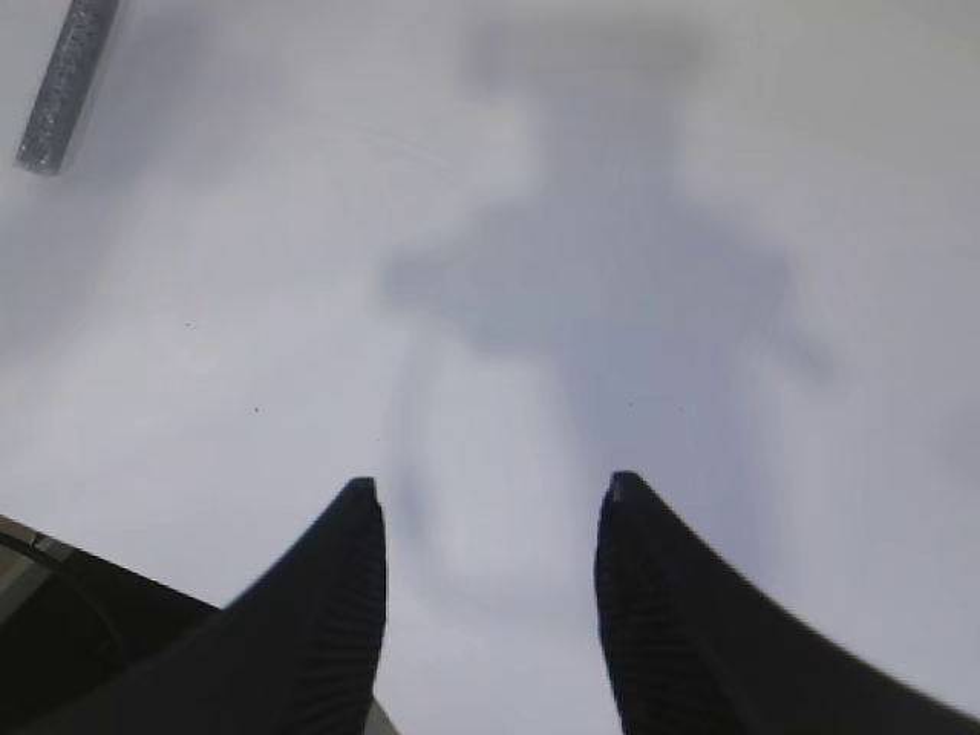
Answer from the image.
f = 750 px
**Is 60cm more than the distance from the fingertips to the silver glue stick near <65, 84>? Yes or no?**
yes

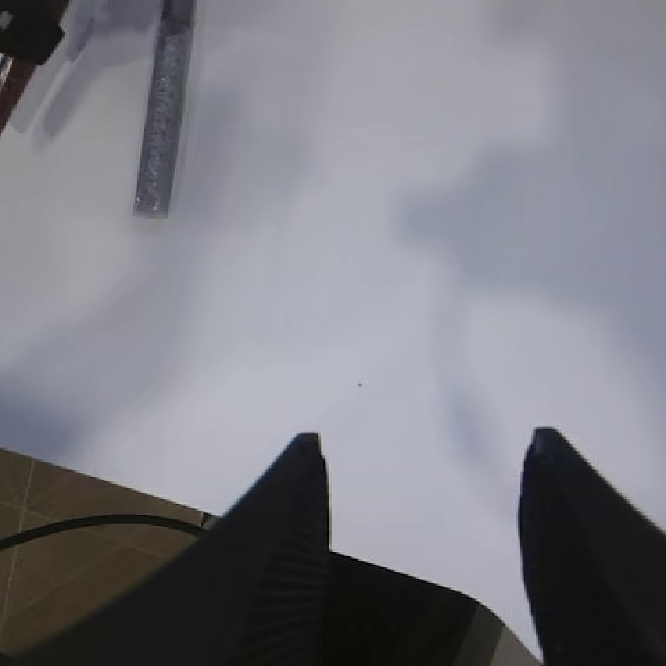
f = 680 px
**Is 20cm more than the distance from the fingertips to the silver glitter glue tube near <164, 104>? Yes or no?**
no

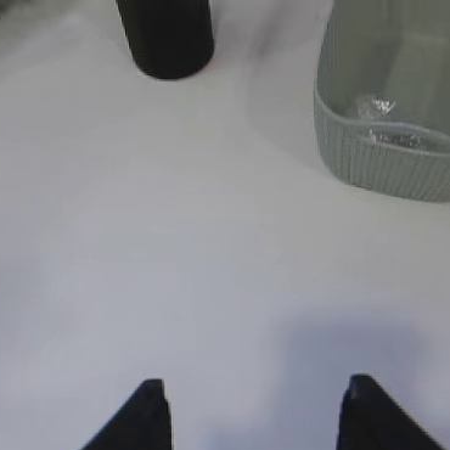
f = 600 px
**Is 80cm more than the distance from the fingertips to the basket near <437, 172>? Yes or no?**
yes

